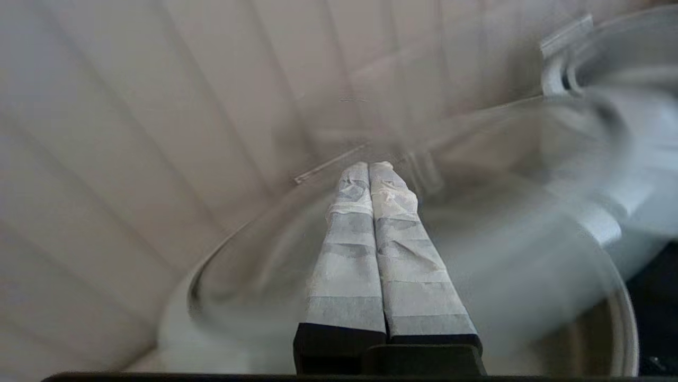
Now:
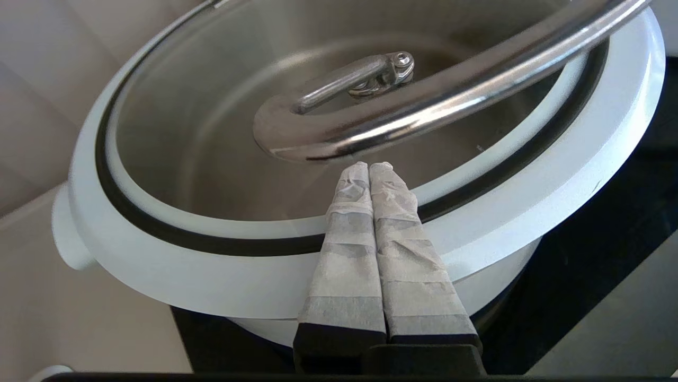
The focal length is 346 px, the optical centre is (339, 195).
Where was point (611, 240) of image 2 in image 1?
out of view
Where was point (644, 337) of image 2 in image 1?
out of view
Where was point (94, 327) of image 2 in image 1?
out of view
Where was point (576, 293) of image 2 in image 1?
out of view
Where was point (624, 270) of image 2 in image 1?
out of view
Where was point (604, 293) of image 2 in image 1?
out of view
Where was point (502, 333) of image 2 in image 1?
out of view
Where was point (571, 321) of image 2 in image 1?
out of view
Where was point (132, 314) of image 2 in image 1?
out of view
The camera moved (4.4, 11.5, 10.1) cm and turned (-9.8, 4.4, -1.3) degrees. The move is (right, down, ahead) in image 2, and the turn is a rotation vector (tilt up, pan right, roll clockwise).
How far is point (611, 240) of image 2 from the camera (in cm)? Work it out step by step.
Same point in image 1: out of view, so can't triangulate
Estimated depth ~ 23.5 cm
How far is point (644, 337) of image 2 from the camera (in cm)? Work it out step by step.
Same point in image 1: out of view, so can't triangulate
Estimated depth ~ 20.1 cm
